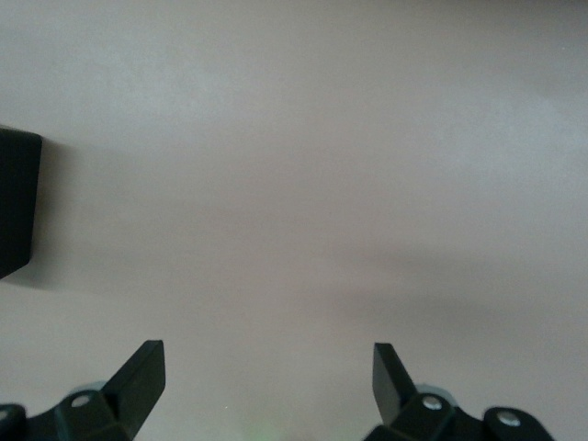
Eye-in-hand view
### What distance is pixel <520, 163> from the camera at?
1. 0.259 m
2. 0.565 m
2

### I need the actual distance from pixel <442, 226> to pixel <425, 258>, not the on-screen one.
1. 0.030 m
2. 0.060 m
2

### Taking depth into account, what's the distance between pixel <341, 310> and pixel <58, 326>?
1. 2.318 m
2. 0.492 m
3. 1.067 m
2

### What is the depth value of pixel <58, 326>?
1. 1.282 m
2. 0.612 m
2

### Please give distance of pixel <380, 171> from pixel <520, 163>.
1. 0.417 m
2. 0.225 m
2

